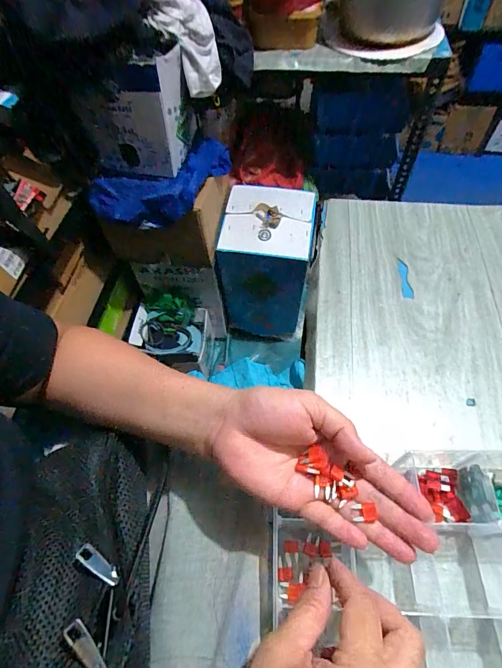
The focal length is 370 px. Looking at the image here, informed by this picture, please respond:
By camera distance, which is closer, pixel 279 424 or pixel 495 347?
pixel 279 424

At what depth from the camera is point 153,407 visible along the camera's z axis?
0.983 ft

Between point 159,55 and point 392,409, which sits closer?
point 392,409

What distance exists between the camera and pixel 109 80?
0.664m

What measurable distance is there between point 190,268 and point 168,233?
180mm

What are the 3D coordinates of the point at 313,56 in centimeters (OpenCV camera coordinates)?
(14.3, -63.0, 84.8)

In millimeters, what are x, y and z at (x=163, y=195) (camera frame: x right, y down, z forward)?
(-194, -308, 828)

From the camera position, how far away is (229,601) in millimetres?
285

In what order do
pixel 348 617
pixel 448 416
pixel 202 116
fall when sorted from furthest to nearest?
pixel 202 116, pixel 448 416, pixel 348 617

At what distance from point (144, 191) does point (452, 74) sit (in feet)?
5.318

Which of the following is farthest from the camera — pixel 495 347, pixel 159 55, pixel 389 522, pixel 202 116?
pixel 202 116

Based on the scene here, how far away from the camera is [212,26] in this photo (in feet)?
2.252

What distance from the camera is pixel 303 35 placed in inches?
35.55

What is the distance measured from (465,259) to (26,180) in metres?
0.736

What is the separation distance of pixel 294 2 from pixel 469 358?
2.910 feet

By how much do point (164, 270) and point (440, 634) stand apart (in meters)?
0.962

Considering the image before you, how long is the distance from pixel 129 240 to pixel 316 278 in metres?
0.626

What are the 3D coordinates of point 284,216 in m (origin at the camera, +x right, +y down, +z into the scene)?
(0.091, -0.318, 1.009)

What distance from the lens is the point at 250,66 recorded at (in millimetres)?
834

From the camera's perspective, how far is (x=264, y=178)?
1.095 metres

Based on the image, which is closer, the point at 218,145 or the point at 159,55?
the point at 159,55

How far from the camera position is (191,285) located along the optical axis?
1119 mm

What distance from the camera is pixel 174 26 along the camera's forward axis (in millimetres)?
658
